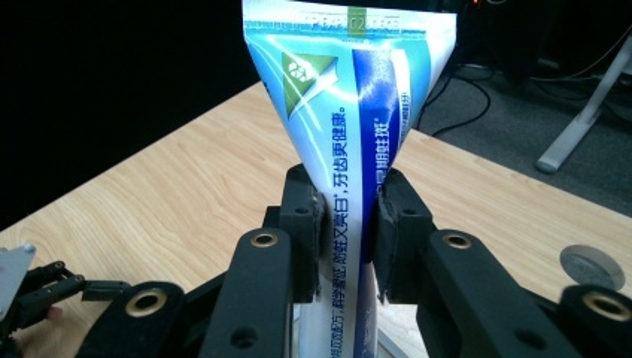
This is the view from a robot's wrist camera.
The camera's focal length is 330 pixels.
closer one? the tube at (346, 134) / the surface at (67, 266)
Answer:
The tube at (346, 134)
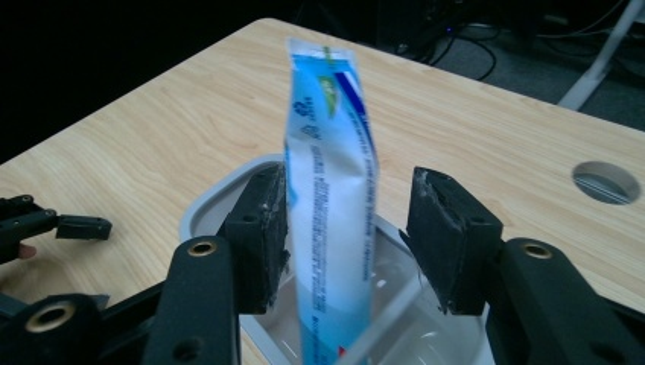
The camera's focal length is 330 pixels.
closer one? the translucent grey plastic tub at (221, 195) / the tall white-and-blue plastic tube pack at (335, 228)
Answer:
The tall white-and-blue plastic tube pack
